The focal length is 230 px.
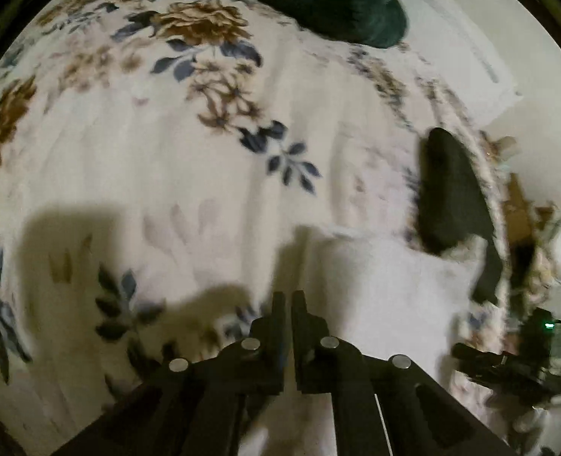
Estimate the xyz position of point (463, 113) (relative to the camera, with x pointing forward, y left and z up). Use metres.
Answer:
(0.820, -0.950, 0.617)

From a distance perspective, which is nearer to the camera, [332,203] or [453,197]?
[332,203]

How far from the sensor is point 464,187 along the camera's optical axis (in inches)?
11.79

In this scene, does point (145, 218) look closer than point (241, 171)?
Yes

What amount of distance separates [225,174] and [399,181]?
222 mm

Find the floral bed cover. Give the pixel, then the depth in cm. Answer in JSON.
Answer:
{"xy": [162, 157], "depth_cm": 14.6}

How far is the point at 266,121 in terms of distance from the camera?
0.20 meters

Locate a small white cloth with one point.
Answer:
[388, 282]

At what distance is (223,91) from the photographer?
0.18 metres

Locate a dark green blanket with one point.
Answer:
(339, 6)

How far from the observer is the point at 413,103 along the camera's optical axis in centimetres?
40.9

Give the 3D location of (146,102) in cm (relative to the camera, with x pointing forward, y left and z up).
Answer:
(14.7, 11.1, 10.4)

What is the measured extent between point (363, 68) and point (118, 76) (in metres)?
0.39

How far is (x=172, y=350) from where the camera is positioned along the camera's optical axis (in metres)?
0.12

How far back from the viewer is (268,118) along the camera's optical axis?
0.20 meters

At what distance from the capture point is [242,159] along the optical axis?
0.18m

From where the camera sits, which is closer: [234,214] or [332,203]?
[234,214]

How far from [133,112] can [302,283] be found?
19.1cm

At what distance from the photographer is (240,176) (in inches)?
6.76

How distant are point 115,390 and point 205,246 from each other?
121 mm
